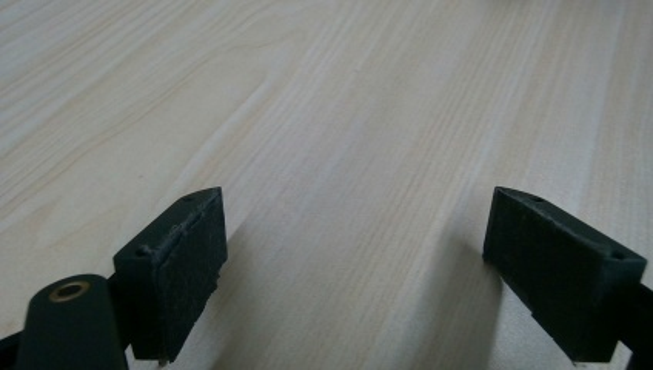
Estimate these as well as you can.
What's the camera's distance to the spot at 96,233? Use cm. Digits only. 10.6
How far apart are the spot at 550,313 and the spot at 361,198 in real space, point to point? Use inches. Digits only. 2.4
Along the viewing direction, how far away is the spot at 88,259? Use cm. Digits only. 10.2
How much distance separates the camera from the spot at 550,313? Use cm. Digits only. 7.0
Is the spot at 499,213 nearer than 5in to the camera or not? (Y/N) Y
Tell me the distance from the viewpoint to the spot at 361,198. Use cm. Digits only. 11.2
